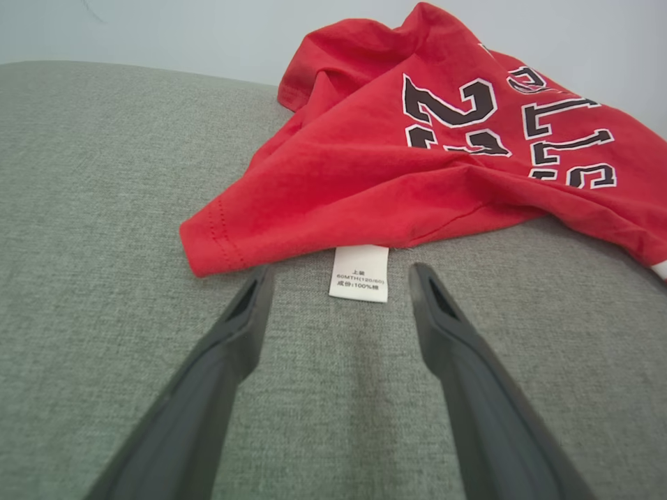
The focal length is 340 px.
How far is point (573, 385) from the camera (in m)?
0.135
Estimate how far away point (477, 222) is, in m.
0.180
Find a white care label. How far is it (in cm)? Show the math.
Location: (361, 273)
Opposite edges: (333, 269), (386, 275)
Apparent size = sqrt((386 - 333)^2 + (275 - 269)^2) = 53 px
Physical size: about 2.4 cm
Depth = focal length * physical size / apparent size = 340 * 2.4 / 53 = 15.4 cm
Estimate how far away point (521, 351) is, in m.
0.140
